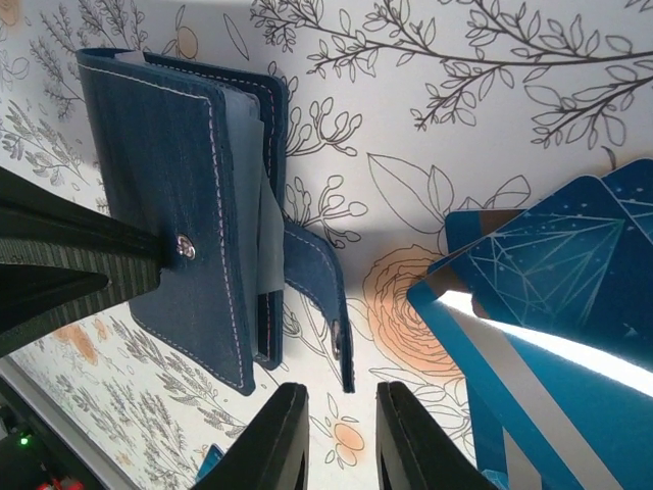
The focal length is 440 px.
The 3D distance between point (382, 361) and point (616, 23) comes to 10cm.
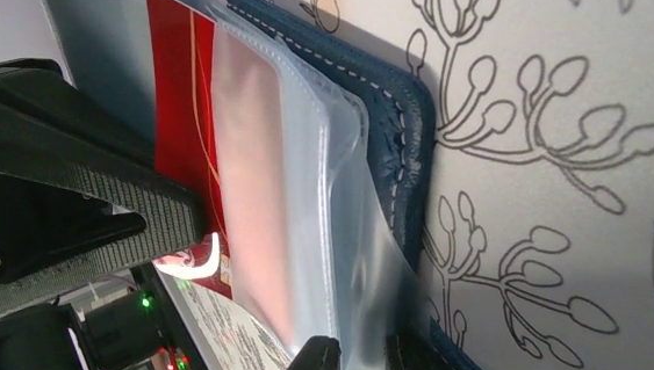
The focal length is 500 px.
The 3D distance between point (502, 161) and point (418, 216) comes to 2cm.
